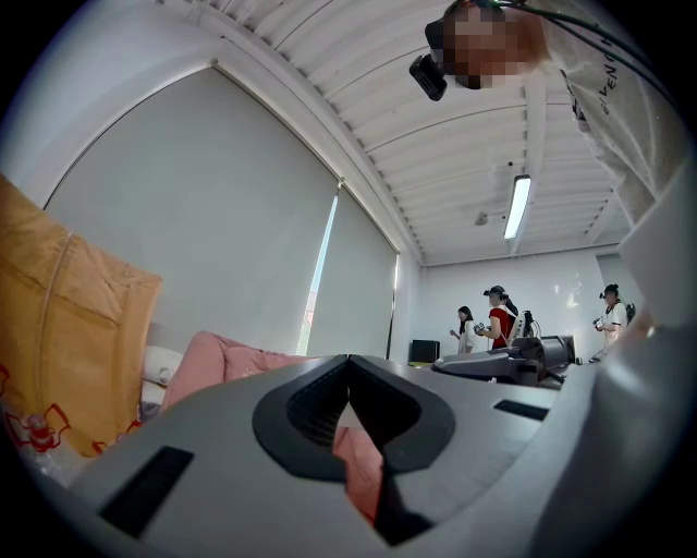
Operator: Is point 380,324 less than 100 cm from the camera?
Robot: no
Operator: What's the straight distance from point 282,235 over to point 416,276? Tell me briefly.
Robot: distance from point 282,235 to point 416,276 is roughly 280 cm
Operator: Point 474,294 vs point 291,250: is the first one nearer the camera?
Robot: no
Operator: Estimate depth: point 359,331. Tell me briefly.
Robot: The camera sees point 359,331 at a depth of 173 cm.
